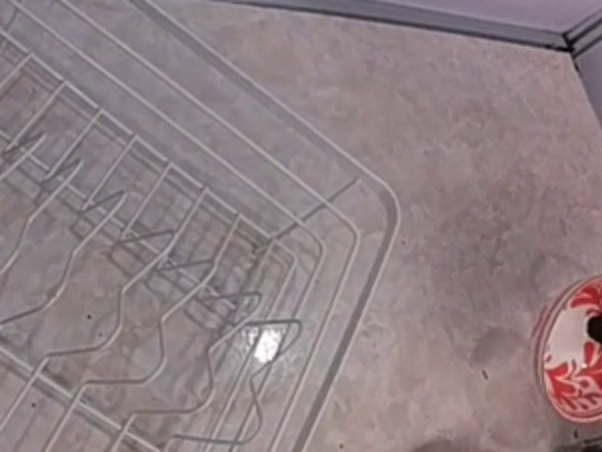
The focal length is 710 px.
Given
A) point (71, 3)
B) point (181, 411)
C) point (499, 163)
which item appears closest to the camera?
point (181, 411)

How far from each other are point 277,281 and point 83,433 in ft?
0.592

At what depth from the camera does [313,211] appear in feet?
1.792

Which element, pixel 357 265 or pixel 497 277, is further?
pixel 497 277

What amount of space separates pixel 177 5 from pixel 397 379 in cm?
34.6

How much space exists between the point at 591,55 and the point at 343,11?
1.560 feet

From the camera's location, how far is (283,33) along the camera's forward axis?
0.605 meters

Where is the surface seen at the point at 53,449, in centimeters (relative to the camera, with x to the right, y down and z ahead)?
(-14.1, 13.2, 38.2)

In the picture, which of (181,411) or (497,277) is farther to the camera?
(497,277)

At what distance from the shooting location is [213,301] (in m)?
0.475

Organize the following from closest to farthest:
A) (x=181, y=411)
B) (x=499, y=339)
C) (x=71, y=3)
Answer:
(x=181, y=411) < (x=71, y=3) < (x=499, y=339)

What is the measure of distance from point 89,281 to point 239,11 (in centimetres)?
28.1

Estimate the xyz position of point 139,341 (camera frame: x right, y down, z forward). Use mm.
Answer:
(-101, 74, 436)

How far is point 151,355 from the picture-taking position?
43.8 cm

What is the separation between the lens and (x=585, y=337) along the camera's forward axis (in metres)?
0.531

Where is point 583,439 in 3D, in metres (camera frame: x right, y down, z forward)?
(0.274, 0.210, 0.633)

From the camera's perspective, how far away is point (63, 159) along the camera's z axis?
0.449 meters

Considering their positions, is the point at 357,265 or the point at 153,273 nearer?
the point at 153,273

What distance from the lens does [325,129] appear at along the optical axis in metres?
0.589

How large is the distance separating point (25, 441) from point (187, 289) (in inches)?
5.87

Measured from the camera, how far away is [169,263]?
1.530 feet

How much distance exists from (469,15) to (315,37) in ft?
0.890

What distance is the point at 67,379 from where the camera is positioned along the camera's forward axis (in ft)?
1.316
